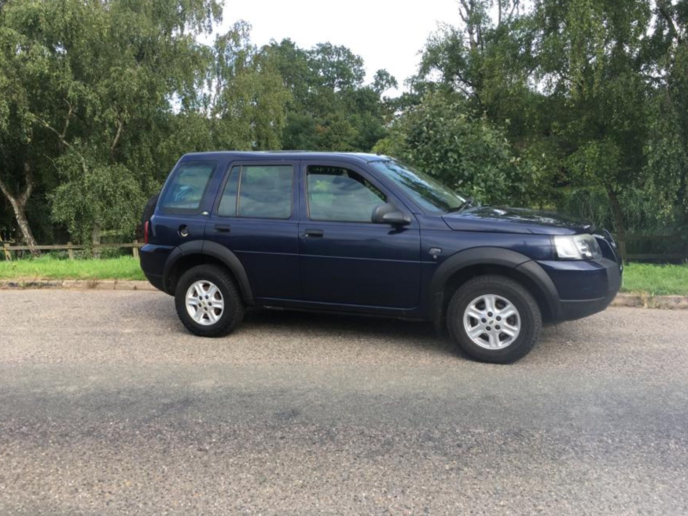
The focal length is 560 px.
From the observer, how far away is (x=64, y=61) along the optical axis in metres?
19.9

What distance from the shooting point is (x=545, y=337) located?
5.74 m

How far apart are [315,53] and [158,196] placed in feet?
251

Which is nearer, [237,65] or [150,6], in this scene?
[150,6]

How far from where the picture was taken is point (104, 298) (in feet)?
27.5

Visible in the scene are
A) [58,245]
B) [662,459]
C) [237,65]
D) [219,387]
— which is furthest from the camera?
[237,65]

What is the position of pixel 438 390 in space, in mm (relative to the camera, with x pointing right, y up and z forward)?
(741, -1030, 4342)

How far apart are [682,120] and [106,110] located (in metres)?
18.5

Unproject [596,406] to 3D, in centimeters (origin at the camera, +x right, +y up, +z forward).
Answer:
(180, -106, 397)

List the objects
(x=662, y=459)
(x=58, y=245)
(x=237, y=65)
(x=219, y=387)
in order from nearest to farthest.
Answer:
(x=662, y=459) < (x=219, y=387) < (x=58, y=245) < (x=237, y=65)

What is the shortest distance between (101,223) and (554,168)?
17.2 m

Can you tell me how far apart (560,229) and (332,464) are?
2.95m

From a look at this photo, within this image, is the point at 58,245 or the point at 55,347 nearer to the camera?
the point at 55,347

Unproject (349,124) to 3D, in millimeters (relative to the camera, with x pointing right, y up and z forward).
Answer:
(646, 14708, 61007)

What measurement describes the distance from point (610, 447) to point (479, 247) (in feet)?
6.61

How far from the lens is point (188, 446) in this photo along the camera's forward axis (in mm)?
3458

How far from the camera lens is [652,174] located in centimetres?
1445

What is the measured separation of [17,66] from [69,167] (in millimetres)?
3820

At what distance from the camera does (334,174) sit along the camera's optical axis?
5.59 m

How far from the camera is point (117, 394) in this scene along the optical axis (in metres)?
4.33

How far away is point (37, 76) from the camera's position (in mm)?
19377

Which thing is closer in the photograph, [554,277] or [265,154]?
[554,277]

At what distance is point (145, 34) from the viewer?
2166cm
